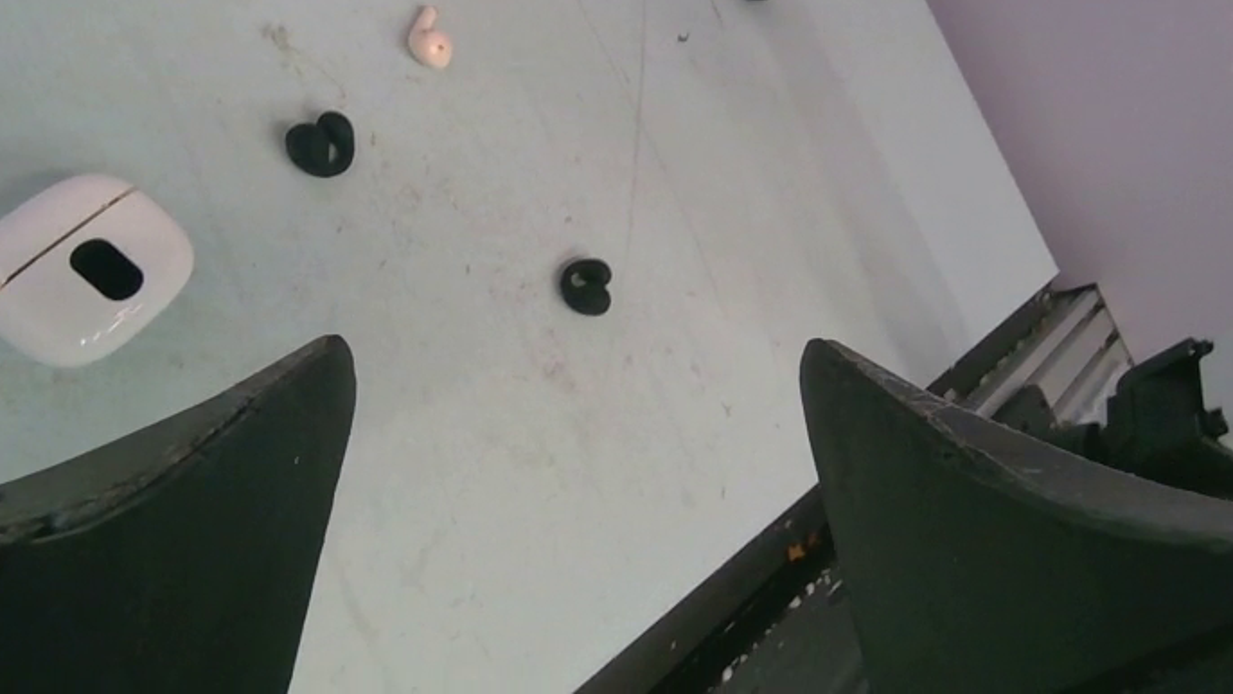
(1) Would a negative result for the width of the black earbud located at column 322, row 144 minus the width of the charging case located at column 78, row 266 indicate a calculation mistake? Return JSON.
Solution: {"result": "no"}
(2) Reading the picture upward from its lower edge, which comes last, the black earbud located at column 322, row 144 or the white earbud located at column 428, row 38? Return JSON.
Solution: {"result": "the white earbud"}
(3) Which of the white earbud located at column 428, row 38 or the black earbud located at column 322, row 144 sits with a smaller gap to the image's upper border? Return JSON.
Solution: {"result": "the white earbud"}
